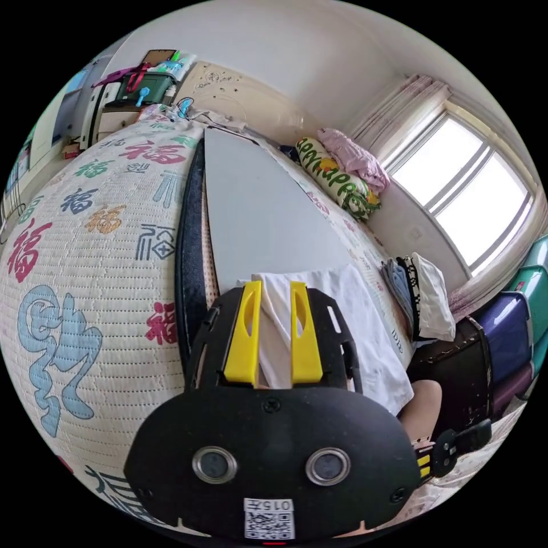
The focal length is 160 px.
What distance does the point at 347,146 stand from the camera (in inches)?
55.25

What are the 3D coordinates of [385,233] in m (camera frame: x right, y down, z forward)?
(1.507, -0.646, 1.846)

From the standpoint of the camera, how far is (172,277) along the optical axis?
0.250 meters

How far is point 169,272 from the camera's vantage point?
25.2cm

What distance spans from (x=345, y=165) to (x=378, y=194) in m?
0.680

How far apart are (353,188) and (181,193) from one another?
1.731 meters

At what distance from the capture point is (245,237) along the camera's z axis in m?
0.380

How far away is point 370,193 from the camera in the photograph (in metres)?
1.645

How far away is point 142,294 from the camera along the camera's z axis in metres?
0.206

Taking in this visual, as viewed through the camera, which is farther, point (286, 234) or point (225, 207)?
point (286, 234)

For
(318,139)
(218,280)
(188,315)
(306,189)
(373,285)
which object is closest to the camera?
(188,315)

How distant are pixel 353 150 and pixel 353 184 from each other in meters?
0.478

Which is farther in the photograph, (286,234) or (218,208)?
(286,234)

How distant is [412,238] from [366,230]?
63.3cm

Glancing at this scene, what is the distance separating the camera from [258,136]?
178.5cm

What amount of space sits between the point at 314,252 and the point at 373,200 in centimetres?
190.0

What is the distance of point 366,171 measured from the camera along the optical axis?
4.545 ft

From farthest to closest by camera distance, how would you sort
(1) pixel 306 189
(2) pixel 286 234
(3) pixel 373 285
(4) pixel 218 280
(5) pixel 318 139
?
1. (5) pixel 318 139
2. (1) pixel 306 189
3. (3) pixel 373 285
4. (2) pixel 286 234
5. (4) pixel 218 280

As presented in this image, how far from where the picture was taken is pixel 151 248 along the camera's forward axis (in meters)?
0.248

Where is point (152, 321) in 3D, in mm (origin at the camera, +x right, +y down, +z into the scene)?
(-188, 63, 198)

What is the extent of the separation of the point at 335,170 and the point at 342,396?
2.088m

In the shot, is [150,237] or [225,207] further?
[225,207]

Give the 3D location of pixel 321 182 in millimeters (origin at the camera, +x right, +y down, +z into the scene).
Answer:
(549, -1161, 1669)
